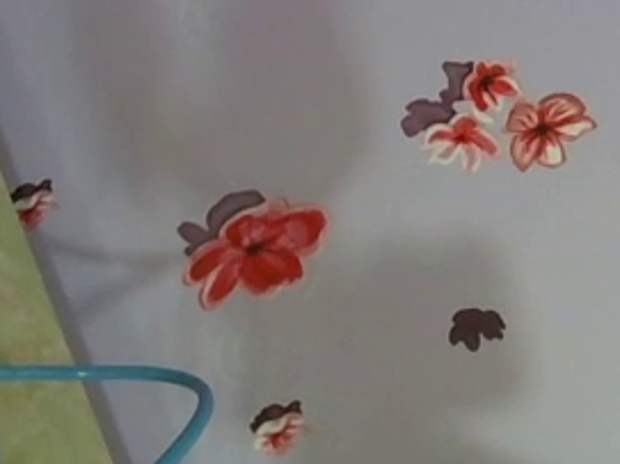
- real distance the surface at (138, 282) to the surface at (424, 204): 233 millimetres
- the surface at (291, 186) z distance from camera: 715 millimetres
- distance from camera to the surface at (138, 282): 730 millimetres
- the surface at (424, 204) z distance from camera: 686 millimetres
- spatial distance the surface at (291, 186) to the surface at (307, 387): 157 millimetres
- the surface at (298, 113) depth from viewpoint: 724 millimetres
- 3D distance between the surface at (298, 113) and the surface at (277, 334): 175 millimetres
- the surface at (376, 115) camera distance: 708 millimetres
